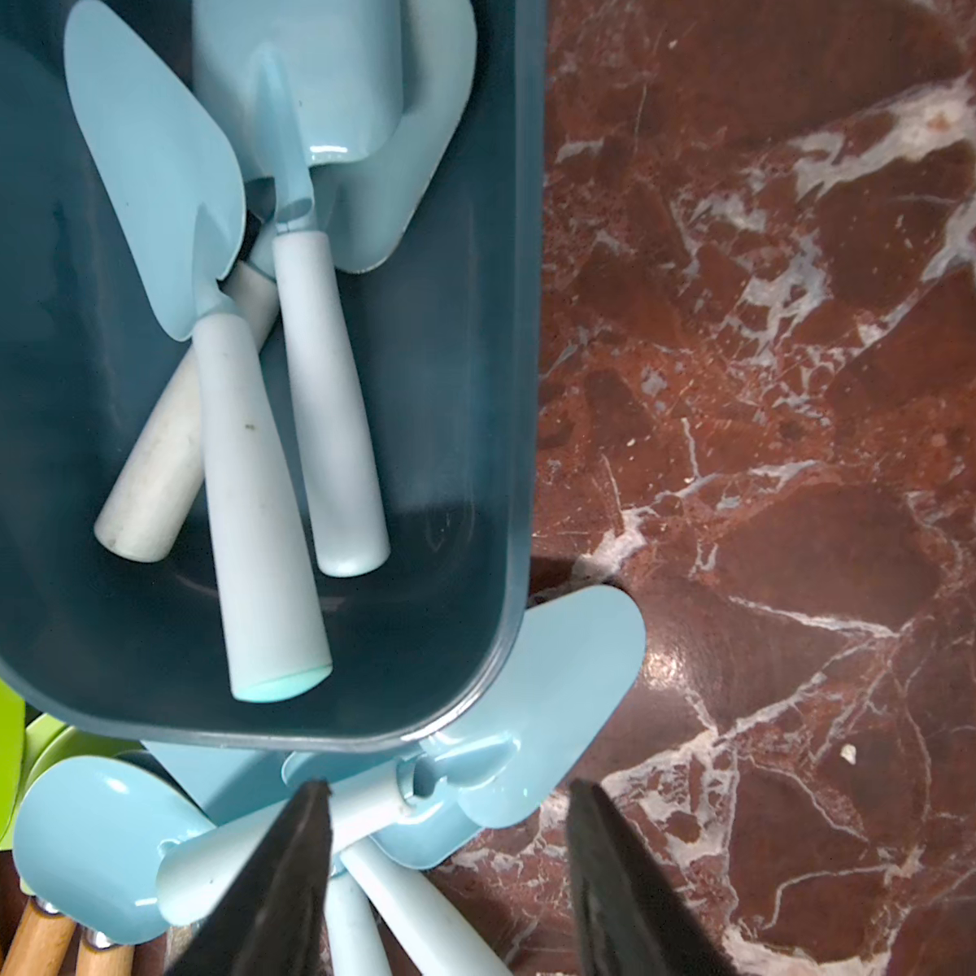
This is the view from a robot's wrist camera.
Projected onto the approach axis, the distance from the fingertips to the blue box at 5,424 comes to 9.6 centimeters.
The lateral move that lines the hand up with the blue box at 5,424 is 13.9 centimeters left.
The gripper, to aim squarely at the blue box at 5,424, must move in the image up.
